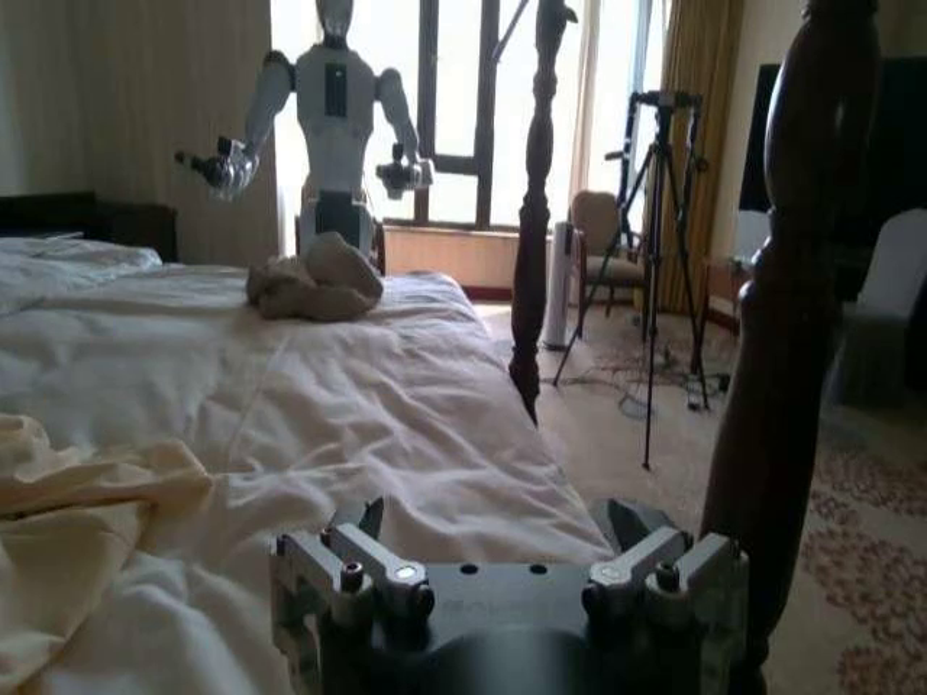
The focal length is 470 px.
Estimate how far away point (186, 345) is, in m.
0.881
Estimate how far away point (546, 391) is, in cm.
265.4
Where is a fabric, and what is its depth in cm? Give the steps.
Location: (345, 278)
Edges: (260, 312), (366, 262)
Size in the image = √((366 - 260)² + (312 - 262)²) = 117 px
Real size ≈ 28.9 cm
Distance = focal length · real size / size in the image = 470 · 28.9 / 117 = 116.1 cm
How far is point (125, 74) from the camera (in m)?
2.978
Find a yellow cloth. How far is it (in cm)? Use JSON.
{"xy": [76, 510], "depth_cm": 41.7}
